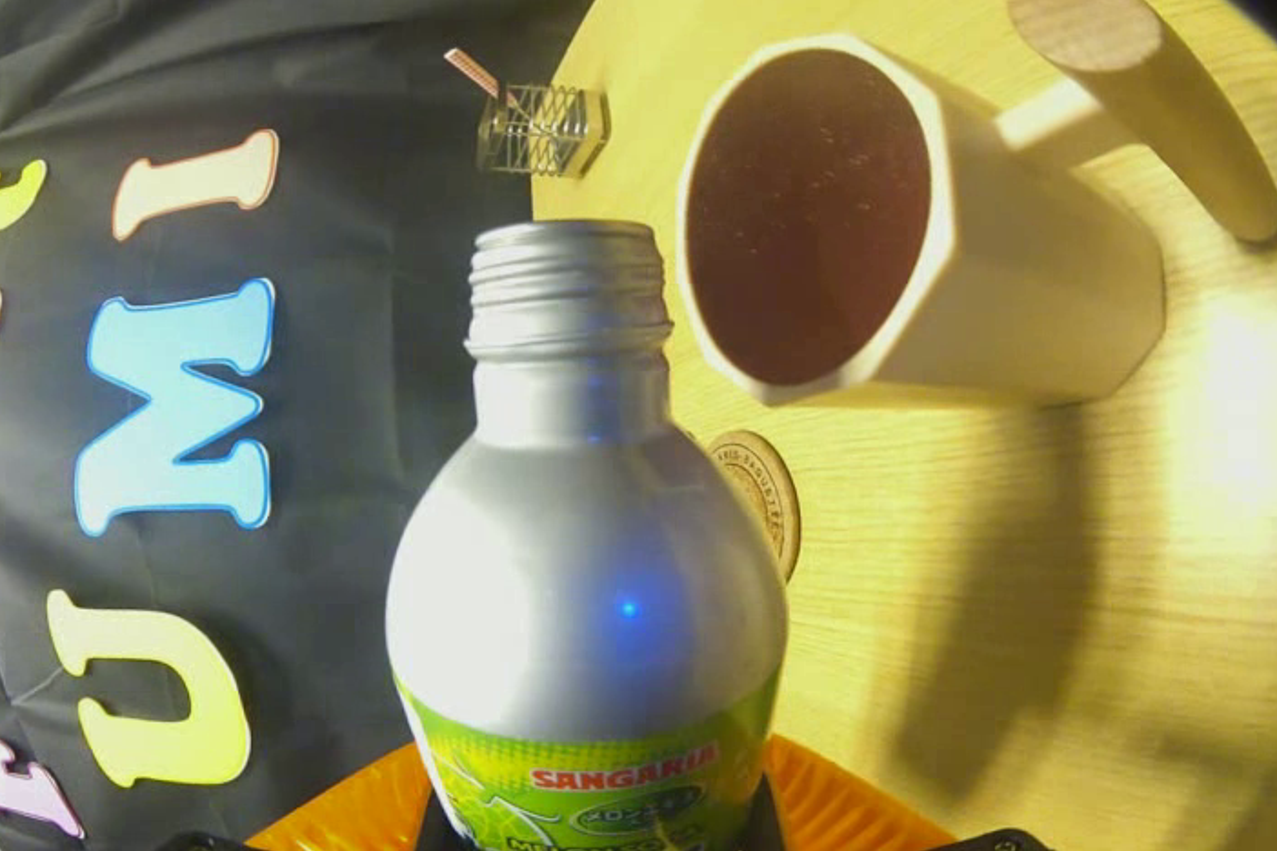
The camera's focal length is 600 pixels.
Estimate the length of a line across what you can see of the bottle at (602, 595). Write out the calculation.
Real size ≈ 5.9 cm
Opposite edges: (388, 595), (783, 595)
Size in pixels = 783 - 388 = 395 px
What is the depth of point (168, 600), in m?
0.552
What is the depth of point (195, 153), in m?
0.594
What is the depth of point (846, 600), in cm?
24.0
